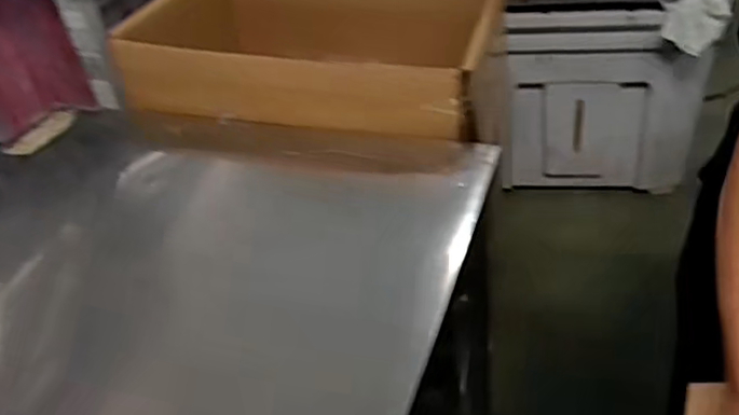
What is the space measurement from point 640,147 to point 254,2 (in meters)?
1.179

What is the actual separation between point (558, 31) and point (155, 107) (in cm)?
110.6

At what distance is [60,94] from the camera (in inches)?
72.70

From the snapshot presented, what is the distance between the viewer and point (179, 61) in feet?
3.486

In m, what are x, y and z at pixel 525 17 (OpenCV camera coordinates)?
(0.398, -0.481, 1.778)

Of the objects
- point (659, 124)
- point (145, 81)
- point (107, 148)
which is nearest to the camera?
point (145, 81)

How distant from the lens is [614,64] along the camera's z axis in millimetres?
1812

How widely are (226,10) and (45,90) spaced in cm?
76.4

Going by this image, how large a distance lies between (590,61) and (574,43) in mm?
67

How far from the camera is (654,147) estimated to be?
1945 mm

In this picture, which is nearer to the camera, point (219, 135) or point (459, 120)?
point (459, 120)

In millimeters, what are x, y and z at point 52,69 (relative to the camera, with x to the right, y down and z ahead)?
(-789, -344, 1821)

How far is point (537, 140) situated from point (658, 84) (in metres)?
0.363

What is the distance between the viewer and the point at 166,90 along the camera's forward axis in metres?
1.078

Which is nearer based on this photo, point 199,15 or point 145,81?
point 145,81

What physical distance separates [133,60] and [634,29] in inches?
47.74

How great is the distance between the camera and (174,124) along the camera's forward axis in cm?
108.9

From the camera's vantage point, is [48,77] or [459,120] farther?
[48,77]

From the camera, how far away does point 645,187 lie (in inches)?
80.02

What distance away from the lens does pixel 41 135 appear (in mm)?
1121

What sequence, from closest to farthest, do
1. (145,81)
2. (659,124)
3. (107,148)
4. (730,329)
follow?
1. (730,329)
2. (145,81)
3. (107,148)
4. (659,124)

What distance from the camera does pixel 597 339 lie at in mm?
1361

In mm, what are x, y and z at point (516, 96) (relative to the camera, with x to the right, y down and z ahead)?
(404, -304, 1918)
